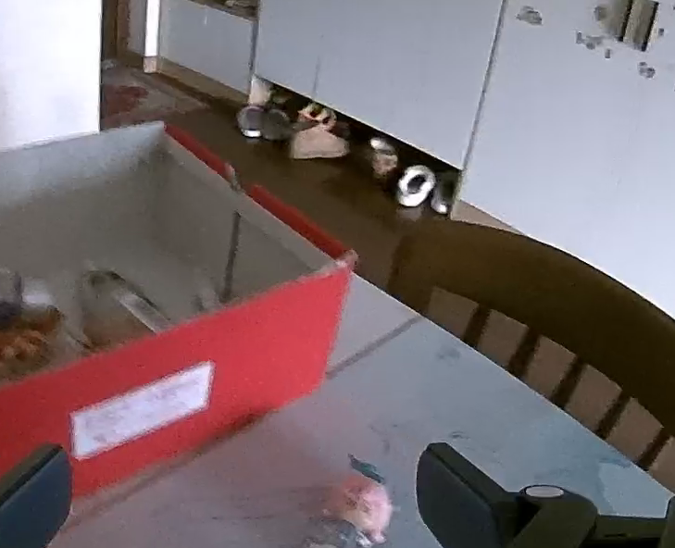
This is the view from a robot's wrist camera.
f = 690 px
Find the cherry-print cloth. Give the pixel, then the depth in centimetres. Not found
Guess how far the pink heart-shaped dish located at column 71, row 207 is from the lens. Not in the image
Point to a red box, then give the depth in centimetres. column 106, row 404, 31.2 cm
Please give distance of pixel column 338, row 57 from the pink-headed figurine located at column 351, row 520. About 221.3 cm
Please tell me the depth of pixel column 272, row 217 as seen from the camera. About 43.3 cm
